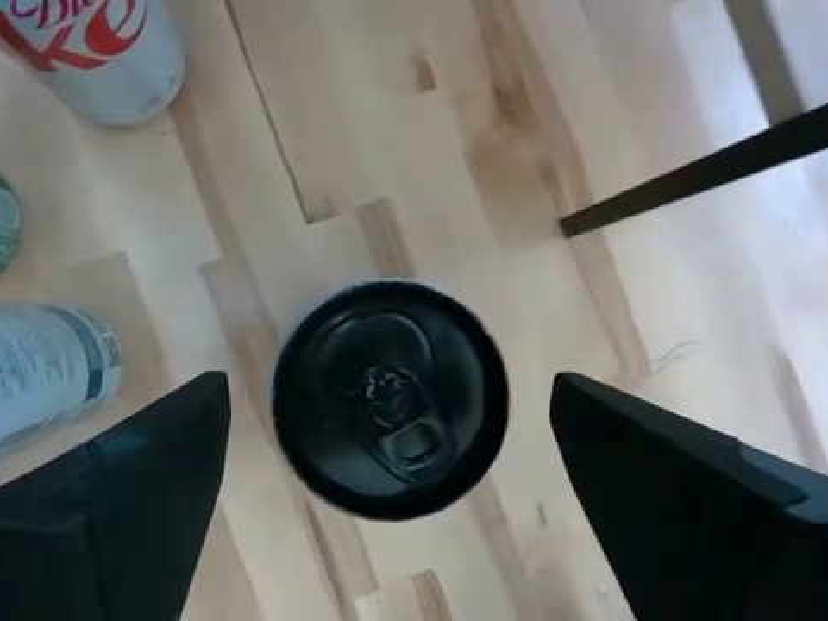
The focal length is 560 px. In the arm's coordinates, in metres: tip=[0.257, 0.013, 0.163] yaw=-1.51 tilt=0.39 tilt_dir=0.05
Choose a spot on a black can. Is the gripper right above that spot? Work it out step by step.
Black can: at (390, 401)
Where the gripper would land: (399, 391)
Offset right in the picture ≈ -0.001 m
Offset up in the picture ≈ -0.002 m
Picture right, in the arm's axes = (cos(yaw), sin(yaw)) = (cos(-1.51), sin(-1.51)) = (0.061, -0.998)
Picture up, in the arm's axes = (-sin(yaw), cos(yaw)) = (0.998, 0.061)
Move = offset right × picture right + offset up × picture up = -0.001 × (0.061, -0.998) + (-0.002) × (0.998, 0.061) = (-0.002, 0.001) m
Goal = tip + move = (0.257, 0.013) + (-0.002, 0.001) = (0.255, 0.014) m
Length of the move = √((-0.002)² + 0.001²) = 0.002 m
Lined up (within 0.02 m)? 0.002 < 0.02, so yes
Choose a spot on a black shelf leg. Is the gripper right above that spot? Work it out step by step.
Black shelf leg: at (737, 164)
Where the gripper would land: (399, 391)
Offset right in the picture ≈ 0.105 m
Offset up in the picture ≈ 0.063 m
Picture right, in the arm's axes = (cos(yaw), sin(yaw)) = (cos(-1.51), sin(-1.51)) = (0.061, -0.998)
Picture up, in the arm's axes = (-sin(yaw), cos(yaw)) = (0.998, 0.061)
Move = offset right × picture right + offset up × picture up = 0.105 × (0.061, -0.998) + 0.063 × (0.998, 0.061) = (0.069, -0.101) m
Goal = tip + move = (0.257, 0.013) + (0.069, -0.101) = (0.326, -0.088) m
Length of the move = √(0.069² + (-0.101)²) = 0.122 m
Lined up (within 0.02 m)? 0.122 ≥ 0.02, so no
